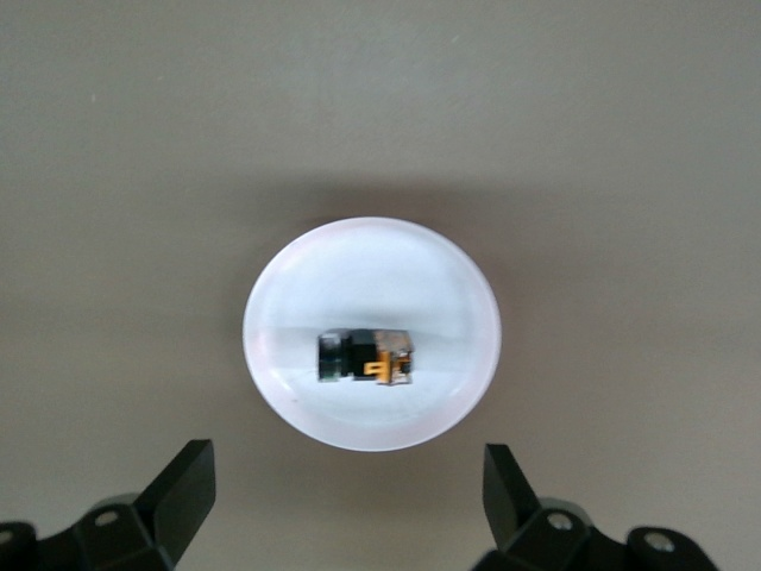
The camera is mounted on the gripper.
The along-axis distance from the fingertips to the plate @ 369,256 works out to 17.5 cm.
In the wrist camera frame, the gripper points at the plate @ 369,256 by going up.
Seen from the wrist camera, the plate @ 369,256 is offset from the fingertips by 0.2 cm right.
